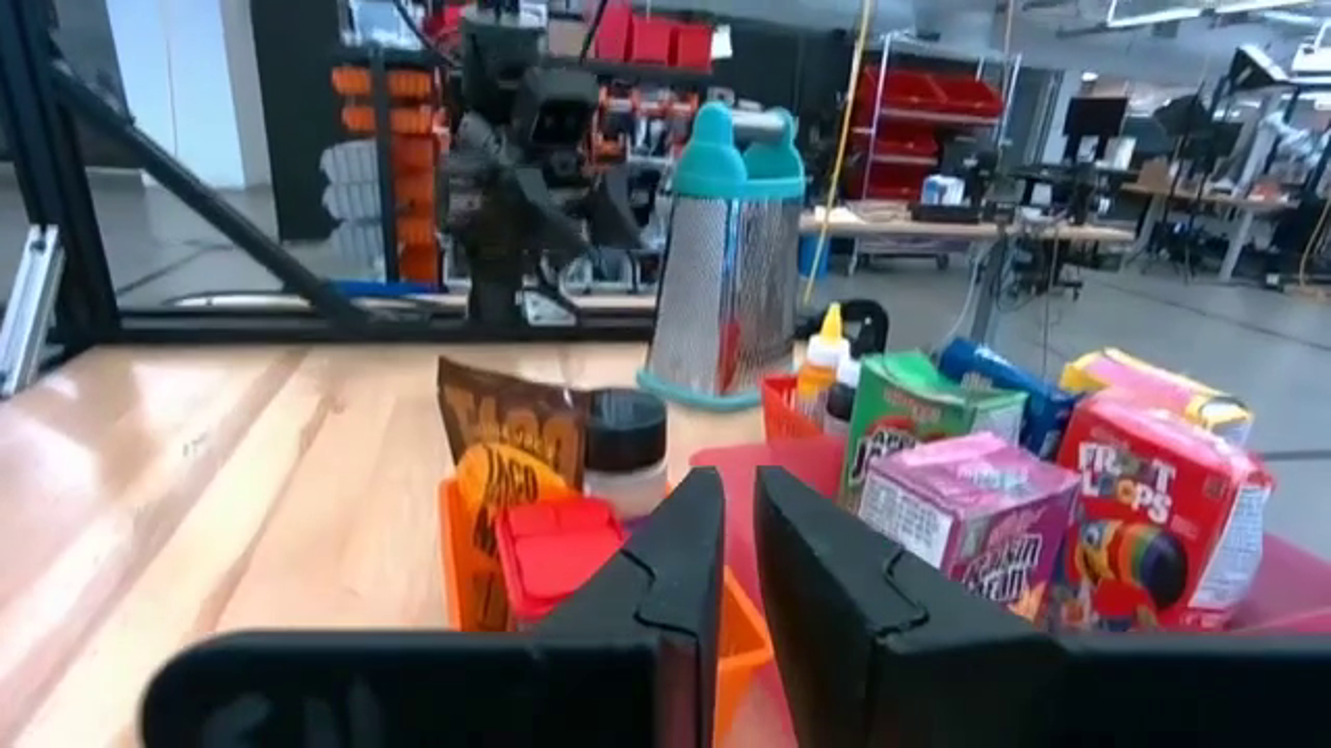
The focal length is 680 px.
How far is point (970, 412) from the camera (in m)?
0.308
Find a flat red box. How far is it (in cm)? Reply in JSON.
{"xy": [545, 545], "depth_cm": 24.8}
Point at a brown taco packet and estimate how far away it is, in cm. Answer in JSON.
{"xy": [510, 462], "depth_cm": 29.7}
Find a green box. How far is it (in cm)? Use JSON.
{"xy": [909, 426], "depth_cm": 34.0}
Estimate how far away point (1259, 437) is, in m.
2.714
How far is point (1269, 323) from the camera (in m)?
4.516
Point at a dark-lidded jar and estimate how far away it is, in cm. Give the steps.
Position in the image: (622, 433)
Edges: (585, 456), (664, 456)
Apparent span = 664 - 585 = 79 px
Physical span ≈ 3.4 cm
Distance = focal length × physical span / apparent span = 680 × 3.4 / 79 = 29.3 cm
